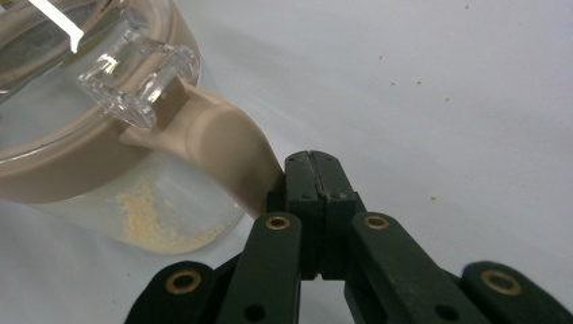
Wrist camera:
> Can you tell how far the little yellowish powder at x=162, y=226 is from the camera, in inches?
Its depth is about 6.1 inches.
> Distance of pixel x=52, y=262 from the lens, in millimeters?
158 millimeters from the camera.
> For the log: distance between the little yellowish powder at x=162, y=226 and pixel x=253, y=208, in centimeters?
Just about 10.1 centimeters.
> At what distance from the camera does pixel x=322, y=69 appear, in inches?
Around 7.4 inches.
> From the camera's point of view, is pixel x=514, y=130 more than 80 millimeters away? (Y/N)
Y
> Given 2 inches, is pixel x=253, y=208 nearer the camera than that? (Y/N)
N
